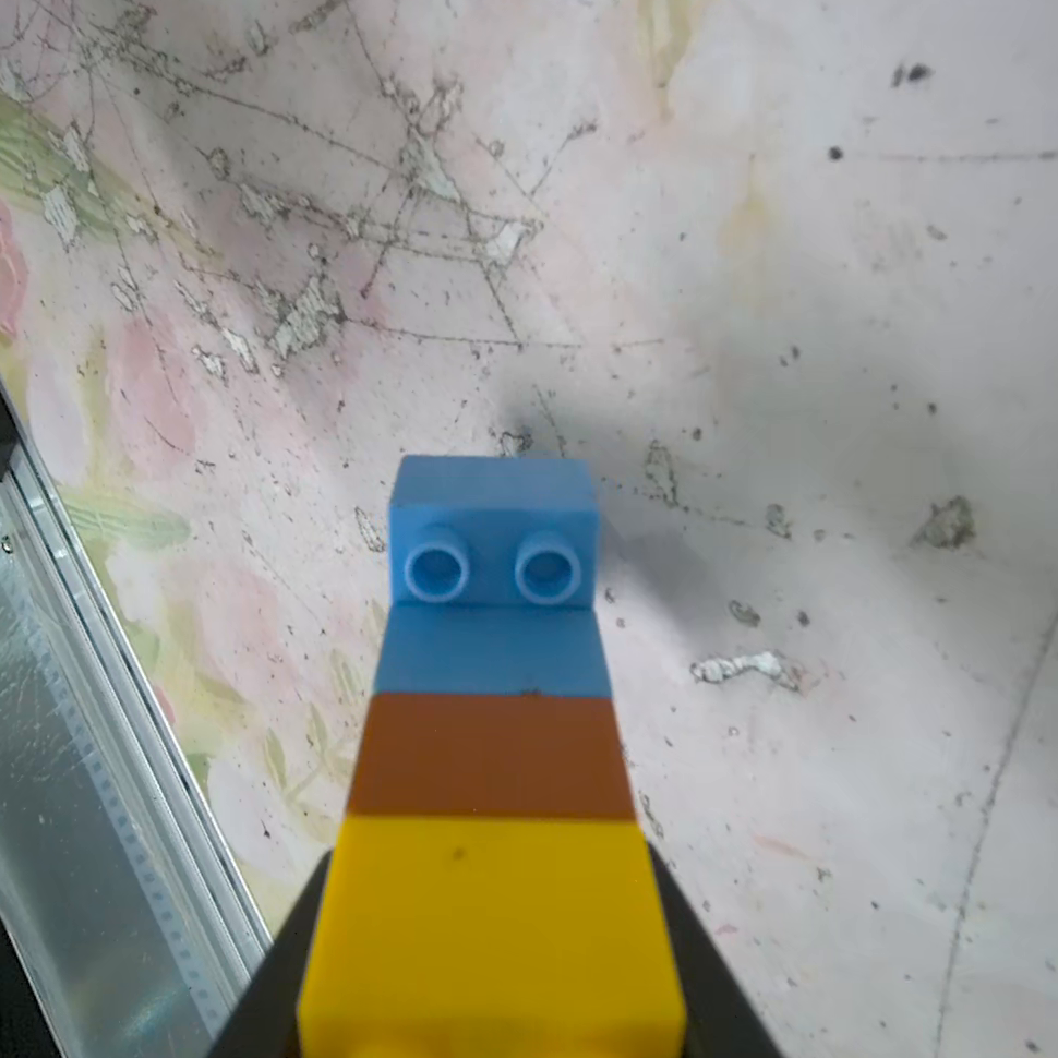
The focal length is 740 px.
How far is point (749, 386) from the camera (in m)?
0.137
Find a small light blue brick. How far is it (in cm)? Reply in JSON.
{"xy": [476, 509], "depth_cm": 10.9}
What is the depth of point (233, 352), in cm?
23.9
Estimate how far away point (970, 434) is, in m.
0.117
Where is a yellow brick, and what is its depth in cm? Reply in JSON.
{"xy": [490, 969], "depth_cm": 6.4}
